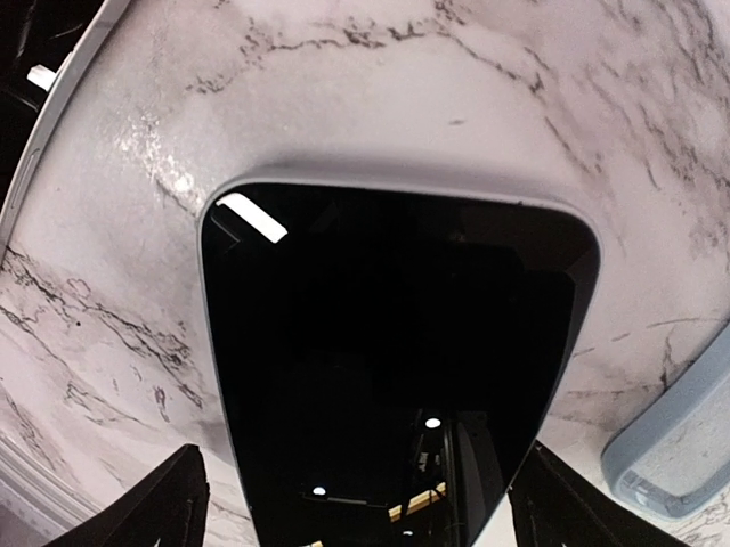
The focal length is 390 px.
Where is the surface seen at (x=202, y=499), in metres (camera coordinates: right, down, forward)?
(-0.042, 0.062, 0.089)

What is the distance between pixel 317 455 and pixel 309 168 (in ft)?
0.223

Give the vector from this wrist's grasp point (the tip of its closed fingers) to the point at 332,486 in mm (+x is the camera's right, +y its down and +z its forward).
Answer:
(-7, 6, 1)

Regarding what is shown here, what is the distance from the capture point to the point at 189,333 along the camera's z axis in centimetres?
8.3

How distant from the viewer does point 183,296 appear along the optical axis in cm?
7.9

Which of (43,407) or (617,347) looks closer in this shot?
(617,347)

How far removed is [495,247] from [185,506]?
0.092 meters

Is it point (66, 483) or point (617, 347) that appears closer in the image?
point (617, 347)

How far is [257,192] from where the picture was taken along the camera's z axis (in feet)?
0.217

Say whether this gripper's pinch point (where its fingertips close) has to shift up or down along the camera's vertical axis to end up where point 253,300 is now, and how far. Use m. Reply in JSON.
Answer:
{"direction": "up", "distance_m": 0.046}

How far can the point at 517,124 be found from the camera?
0.203 feet

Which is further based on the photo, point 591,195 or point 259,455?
point 259,455

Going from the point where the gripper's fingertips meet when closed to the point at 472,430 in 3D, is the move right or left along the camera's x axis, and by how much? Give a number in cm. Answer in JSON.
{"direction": "right", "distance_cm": 2.6}

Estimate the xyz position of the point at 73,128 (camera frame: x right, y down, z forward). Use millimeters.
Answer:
(-60, -30, 65)

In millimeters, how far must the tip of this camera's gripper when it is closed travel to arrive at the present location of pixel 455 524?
38

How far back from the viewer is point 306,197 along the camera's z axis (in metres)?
0.066

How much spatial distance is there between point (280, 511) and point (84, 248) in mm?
92

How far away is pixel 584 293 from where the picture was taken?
72 mm

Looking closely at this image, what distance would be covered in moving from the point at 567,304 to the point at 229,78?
7.8 cm

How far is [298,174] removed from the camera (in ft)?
0.222

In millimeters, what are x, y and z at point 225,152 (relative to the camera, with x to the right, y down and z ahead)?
(-24, -21, 67)

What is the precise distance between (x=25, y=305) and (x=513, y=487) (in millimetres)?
145

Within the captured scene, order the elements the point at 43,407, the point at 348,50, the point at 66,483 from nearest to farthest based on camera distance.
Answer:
the point at 348,50, the point at 43,407, the point at 66,483

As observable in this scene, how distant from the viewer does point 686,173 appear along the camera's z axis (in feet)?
0.202

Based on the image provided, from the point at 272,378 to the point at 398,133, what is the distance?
2.20 inches

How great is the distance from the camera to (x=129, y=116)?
6.4 centimetres

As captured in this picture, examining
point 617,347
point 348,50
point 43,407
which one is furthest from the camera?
point 43,407
